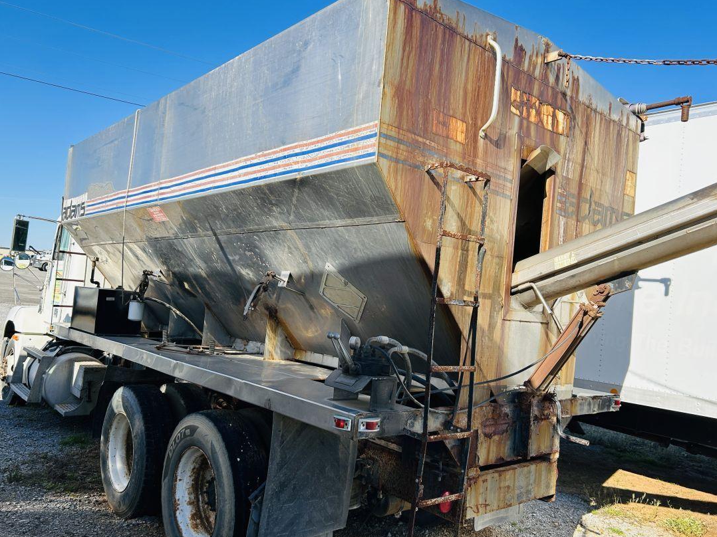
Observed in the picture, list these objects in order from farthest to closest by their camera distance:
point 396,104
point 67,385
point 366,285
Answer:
point 67,385 > point 366,285 > point 396,104

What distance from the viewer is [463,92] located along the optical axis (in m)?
3.41

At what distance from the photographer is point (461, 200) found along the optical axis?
134 inches

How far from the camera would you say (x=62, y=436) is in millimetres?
6873

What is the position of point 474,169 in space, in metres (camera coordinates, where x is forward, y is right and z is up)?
(3.49, 0.69, 0.59)

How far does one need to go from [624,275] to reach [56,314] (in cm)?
707

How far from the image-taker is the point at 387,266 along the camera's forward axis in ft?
11.3

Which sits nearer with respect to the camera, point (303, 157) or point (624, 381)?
point (303, 157)

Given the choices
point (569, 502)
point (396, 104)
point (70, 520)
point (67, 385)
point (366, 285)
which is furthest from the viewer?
point (67, 385)

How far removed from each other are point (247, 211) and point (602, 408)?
310cm

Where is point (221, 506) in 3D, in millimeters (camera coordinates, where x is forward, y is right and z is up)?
(3523, -821, -1432)

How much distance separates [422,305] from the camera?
3443 millimetres

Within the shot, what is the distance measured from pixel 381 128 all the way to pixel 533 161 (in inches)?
59.3

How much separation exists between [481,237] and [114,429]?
12.0ft

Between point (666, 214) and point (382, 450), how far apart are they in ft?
6.85

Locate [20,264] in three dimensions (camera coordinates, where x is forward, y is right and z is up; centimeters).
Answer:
(809, -463, 5)

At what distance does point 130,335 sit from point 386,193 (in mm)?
3935

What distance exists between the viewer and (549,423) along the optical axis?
3.93m

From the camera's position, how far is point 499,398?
3.74 metres

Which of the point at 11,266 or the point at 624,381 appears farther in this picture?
the point at 11,266

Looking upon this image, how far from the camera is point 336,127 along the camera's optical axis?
10.7 ft

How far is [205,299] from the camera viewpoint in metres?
5.68
